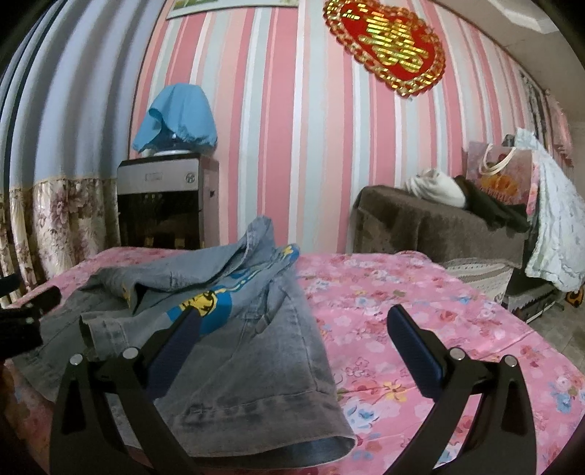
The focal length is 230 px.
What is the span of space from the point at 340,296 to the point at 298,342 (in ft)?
0.733

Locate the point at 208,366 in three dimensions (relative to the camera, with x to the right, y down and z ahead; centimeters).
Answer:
(-8.8, 13.2, 19.7)

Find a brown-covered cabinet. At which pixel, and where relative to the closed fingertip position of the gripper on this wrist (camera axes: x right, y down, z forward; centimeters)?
[439, 227], offset (46.1, -7.8, 47.5)

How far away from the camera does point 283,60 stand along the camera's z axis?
0.854 m

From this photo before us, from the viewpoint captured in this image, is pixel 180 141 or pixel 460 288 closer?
pixel 460 288

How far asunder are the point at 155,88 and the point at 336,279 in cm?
125.2

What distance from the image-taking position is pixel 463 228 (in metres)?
0.606

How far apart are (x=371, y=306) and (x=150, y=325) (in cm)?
33.0

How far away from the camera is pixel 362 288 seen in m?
0.429

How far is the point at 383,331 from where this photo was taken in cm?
27.7

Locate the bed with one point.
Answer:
(421,311)

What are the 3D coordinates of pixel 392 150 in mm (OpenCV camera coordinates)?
(509, -461, 1013)

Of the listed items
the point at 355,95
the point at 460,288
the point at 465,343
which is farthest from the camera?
the point at 355,95

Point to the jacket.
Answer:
[256, 351]

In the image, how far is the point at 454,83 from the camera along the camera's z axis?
2.974 ft

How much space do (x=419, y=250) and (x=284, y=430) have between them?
27.05 inches

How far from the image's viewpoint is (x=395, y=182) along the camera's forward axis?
41.65 inches

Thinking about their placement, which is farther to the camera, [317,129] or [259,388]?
[317,129]

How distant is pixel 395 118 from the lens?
969 millimetres

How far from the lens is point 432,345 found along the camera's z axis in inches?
2.75
